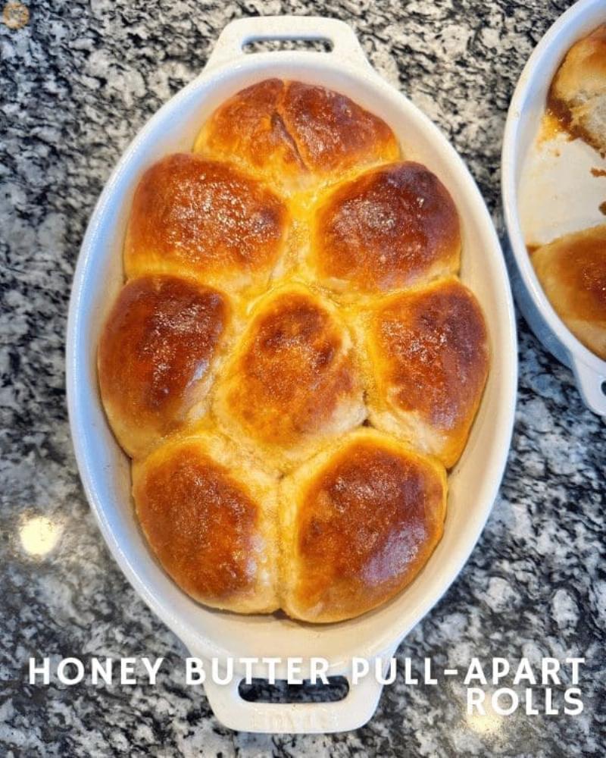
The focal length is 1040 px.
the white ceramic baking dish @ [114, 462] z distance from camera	50 centimeters.
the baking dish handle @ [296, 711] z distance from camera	48 centimeters.
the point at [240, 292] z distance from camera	50 centimeters.
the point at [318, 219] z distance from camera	50 centimeters.
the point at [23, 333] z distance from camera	56 centimeters.
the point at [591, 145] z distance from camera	60 centimeters.
